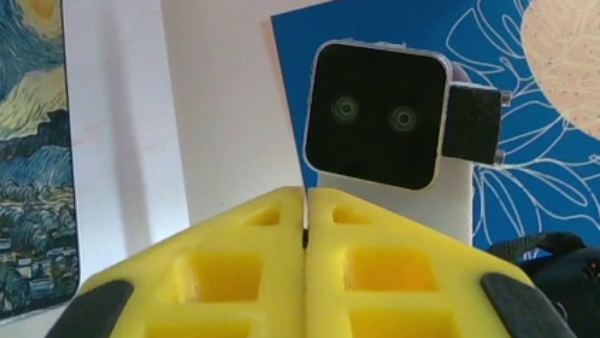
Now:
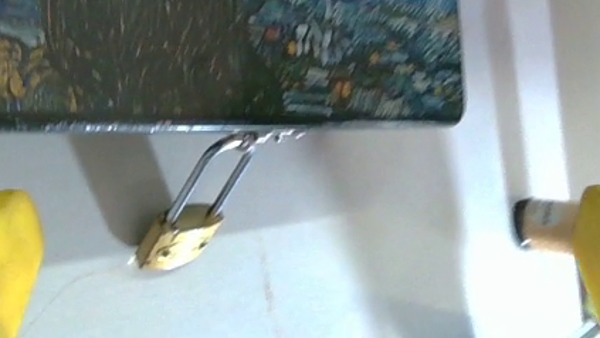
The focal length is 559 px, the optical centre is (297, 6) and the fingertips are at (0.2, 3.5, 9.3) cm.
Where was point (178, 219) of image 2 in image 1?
out of view
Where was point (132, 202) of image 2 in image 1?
out of view
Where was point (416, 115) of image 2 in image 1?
[19, 308]
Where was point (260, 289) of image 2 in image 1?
out of view
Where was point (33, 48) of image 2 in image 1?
out of view
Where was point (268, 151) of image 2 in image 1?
out of view
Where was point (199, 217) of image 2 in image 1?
out of view
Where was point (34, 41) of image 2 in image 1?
out of view
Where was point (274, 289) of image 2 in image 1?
out of view
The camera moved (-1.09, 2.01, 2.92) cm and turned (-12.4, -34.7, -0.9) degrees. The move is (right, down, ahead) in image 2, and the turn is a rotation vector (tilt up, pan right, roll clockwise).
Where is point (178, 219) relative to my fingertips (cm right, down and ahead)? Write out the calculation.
Same point in image 1: out of view, so can't triangulate
Estimated depth: about 22.4 cm
Right of the camera = (x - centre x) * depth / focal length = (178 - 297) * 22.4 / 559 = -4.8 cm
Down from the camera = (y - centre y) * depth / focal length = (219 - 6) * 22.4 / 559 = 8.5 cm
Offset = (right, down, depth) - fingertips = (-4.8, 8.5, 22.4) - (0.2, 3.5, 9.3) = (-5.0, 5.0, 13.1) cm
Between the fingers? no
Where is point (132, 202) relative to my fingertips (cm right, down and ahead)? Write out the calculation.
Same point in image 1: out of view, so can't triangulate
Estimated depth: about 23.5 cm
Right of the camera = (x - centre x) * depth / focal length = (132 - 297) * 23.5 / 559 = -6.9 cm
Down from the camera = (y - centre y) * depth / focal length = (202 - 6) * 23.5 / 559 = 8.2 cm
Offset = (right, down, depth) - fingertips = (-6.9, 8.2, 23.5) - (0.2, 3.5, 9.3) = (-7.1, 4.7, 14.2) cm
Between the fingers? no
